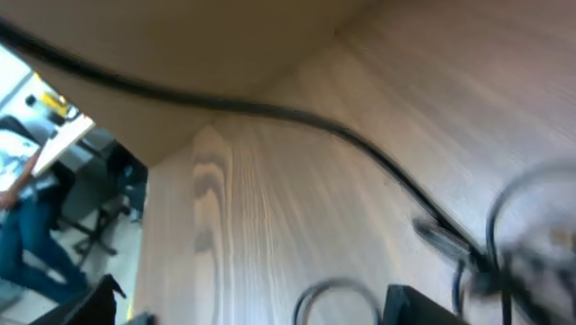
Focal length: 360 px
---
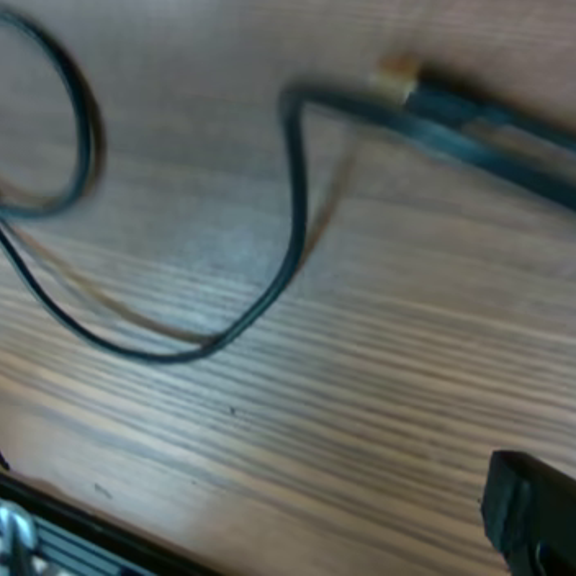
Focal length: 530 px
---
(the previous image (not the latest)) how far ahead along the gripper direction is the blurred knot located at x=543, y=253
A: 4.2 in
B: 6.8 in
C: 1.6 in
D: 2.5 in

B: 6.8 in

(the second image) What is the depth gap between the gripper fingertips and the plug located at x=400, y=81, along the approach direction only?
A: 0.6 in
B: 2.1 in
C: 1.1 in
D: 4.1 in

D: 4.1 in

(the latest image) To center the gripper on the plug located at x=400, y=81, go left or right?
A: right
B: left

A: right

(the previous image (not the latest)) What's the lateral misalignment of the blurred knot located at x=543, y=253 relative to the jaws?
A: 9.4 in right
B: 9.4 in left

A: 9.4 in right

